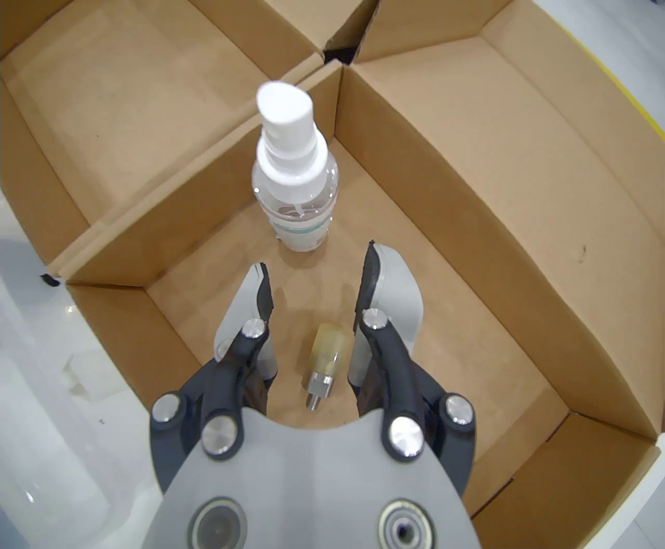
How much jaw opening does the small fitting located at <324, 359> require (cm)?
Best guess: 2.1 cm.
Can u tell how long the small fitting located at <324, 359> is
(Unit: cm)
close to 6.3 cm
Distance of the small fitting located at <324, 359> from the lens (cm)?
Close to 17.4 cm.
